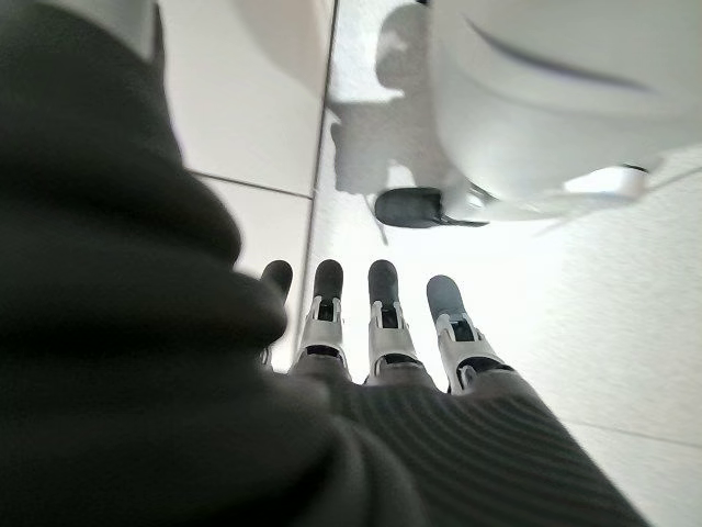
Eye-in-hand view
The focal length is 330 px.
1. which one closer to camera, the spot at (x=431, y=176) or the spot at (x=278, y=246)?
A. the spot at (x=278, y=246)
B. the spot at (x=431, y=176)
A
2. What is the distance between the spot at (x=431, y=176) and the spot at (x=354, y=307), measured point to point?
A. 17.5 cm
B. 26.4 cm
B
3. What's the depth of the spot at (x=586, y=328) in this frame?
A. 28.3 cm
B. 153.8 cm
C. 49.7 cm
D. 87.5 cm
C
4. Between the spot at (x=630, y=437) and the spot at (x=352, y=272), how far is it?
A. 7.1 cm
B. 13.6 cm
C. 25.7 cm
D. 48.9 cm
D
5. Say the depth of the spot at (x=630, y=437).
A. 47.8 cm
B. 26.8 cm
A
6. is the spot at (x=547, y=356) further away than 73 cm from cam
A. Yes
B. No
B
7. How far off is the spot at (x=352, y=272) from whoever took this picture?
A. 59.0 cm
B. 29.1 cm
A
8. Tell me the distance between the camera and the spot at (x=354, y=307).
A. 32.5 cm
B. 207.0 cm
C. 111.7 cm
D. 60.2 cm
D
